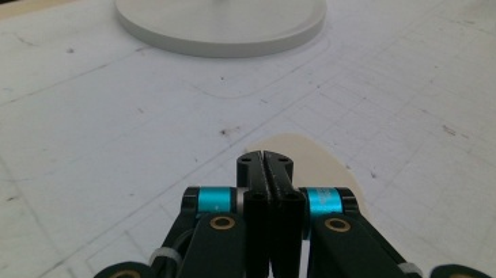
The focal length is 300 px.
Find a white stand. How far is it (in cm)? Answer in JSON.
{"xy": [215, 29], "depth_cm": 25.0}
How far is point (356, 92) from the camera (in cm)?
22.0
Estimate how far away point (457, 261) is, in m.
0.14
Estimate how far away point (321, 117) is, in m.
0.20
